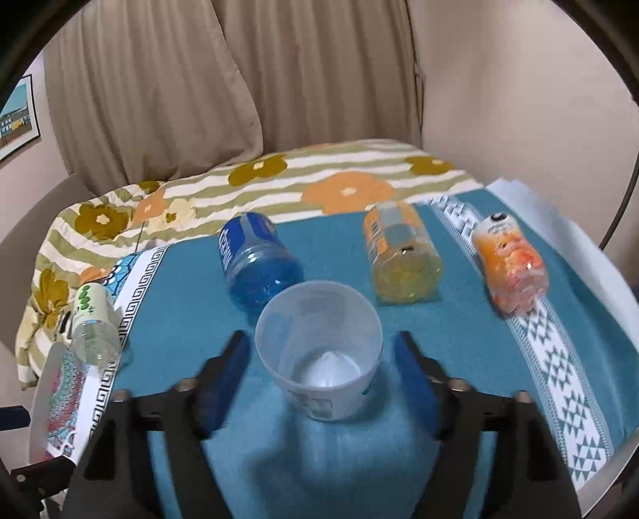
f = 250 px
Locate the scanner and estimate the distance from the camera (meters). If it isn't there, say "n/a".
n/a
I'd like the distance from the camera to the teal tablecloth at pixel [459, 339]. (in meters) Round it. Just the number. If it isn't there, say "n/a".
0.17
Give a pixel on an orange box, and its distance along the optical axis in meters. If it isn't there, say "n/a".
n/a
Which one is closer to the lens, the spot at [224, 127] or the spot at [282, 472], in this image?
spot at [282, 472]
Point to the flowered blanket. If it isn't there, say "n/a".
[280, 188]
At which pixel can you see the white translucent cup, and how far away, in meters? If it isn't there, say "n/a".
[320, 351], 0.17 meters
